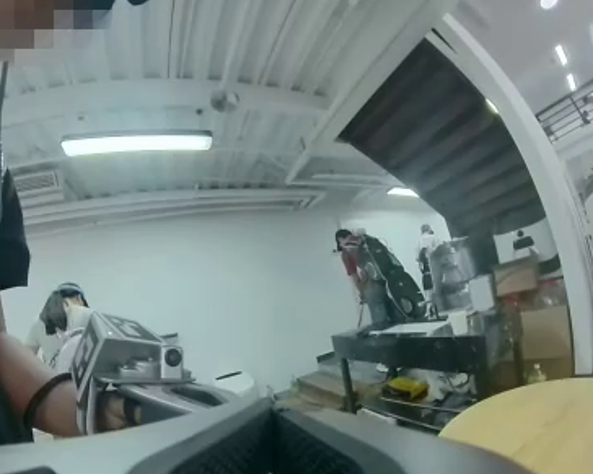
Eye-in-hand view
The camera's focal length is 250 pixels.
Checking: how far is point (x=331, y=385) from point (x=398, y=401)? (Unit: feet) Round it.

roughly 4 ft

I need to know which is nearer the camera, point (x=352, y=204) or point (x=434, y=215).

point (x=352, y=204)

Checking: how far is point (x=398, y=401) from my camera right now? (Unit: feet) Round it.

roughly 4 ft

Identify the one closer to the camera: point (x=466, y=334) or point (x=331, y=385).

point (x=466, y=334)

How far from the camera would you say point (x=233, y=171) is? (Unit: feet) Round it.

roughly 10 ft

depth of point (x=197, y=269)
(Unit: feet) Round it.

roughly 9 ft

How much is the distance from point (x=466, y=334) to point (x=434, y=215)? (Unit: feet) Round it.

roughly 17 ft

